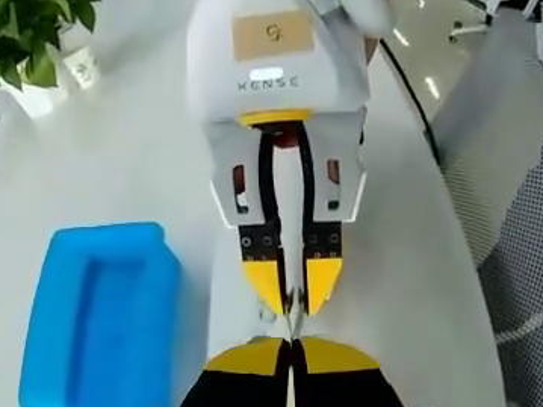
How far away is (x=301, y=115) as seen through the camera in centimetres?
10.5

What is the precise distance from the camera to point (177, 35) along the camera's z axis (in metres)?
0.573

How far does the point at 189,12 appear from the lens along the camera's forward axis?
0.661 m

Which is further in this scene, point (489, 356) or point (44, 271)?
point (44, 271)

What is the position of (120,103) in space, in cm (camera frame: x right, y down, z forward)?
(-24.0, -15.5, 44.8)

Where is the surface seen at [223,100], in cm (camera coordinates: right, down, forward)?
(-1.6, -3.3, 9.9)

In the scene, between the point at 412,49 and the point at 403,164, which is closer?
the point at 403,164

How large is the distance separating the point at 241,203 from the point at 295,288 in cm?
9.4

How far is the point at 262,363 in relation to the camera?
9.0cm

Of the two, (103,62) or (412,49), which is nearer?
(103,62)

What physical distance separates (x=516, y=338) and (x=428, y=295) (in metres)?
0.091

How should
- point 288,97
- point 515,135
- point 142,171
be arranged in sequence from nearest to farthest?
point 288,97, point 515,135, point 142,171

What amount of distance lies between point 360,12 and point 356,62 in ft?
0.075

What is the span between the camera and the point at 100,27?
0.788 m

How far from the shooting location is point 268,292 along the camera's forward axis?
0.617ft

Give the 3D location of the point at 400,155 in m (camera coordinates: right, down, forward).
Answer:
(0.126, -0.047, 0.295)

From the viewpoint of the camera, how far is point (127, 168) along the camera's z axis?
35.2 centimetres

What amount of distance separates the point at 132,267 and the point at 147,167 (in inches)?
4.99

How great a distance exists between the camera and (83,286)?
26.1 centimetres

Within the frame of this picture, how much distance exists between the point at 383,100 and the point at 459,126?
0.104 metres

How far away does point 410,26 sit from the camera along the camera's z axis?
1.912 meters

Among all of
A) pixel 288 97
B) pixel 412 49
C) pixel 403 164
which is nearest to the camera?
pixel 288 97

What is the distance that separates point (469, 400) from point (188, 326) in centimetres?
21.7
